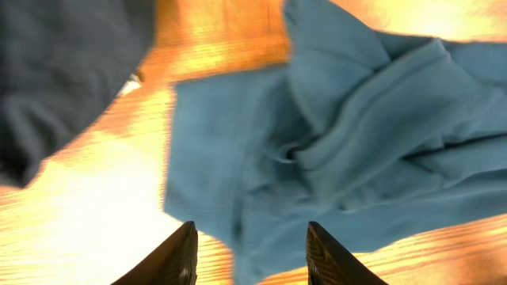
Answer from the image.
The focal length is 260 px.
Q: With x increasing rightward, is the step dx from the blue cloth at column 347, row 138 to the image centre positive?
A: No.
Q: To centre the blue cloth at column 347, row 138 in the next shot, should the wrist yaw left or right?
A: Right.
